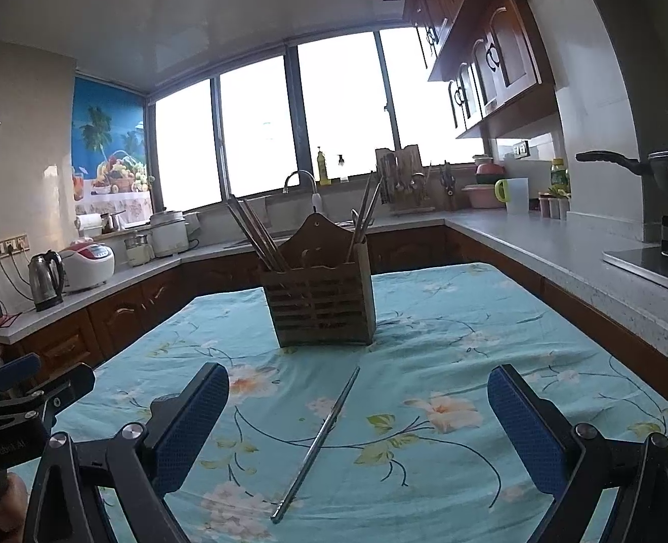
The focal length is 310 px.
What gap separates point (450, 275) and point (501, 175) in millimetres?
1297

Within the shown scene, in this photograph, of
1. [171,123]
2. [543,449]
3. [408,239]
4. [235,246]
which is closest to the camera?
[543,449]

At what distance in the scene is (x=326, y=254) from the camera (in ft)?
1.538

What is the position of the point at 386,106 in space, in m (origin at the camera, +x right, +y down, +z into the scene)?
(0.351, -1.166, 1.954)

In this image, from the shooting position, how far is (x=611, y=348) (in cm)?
25.9

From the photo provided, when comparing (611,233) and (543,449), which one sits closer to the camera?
(543,449)

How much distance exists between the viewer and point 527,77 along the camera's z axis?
2.401 ft

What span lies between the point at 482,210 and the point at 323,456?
65.47 inches

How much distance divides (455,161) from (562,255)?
1.702 meters

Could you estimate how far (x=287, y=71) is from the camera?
198.9 centimetres

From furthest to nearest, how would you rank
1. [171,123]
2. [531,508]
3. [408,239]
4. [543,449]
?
[171,123]
[408,239]
[531,508]
[543,449]

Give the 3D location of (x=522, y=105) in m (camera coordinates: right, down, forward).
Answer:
(0.730, -0.666, 0.942)

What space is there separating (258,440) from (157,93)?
2952mm

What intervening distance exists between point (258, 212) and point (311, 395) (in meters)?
1.867

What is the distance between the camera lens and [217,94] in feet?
6.871

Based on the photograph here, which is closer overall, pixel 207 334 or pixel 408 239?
pixel 207 334

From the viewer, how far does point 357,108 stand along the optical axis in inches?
78.69

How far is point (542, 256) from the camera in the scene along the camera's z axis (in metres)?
0.488

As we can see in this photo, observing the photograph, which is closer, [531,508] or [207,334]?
[531,508]

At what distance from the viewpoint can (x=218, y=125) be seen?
7.042 ft

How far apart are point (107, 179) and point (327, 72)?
178.9 centimetres

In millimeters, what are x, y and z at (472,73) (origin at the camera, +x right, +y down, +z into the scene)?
(663, -983, 1198)

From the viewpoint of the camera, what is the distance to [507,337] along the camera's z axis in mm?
351
